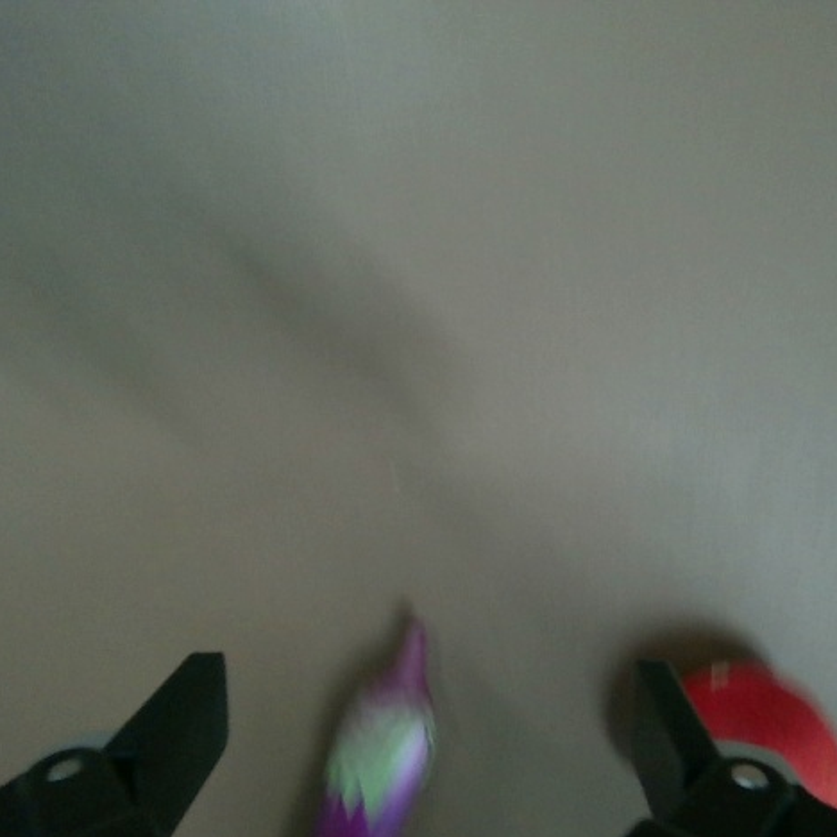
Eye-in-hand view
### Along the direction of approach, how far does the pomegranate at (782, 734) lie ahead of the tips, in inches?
2.9

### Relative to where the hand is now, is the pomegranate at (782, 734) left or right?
right

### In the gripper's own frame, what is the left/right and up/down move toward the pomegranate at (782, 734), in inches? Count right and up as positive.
[4.7, -1.9]

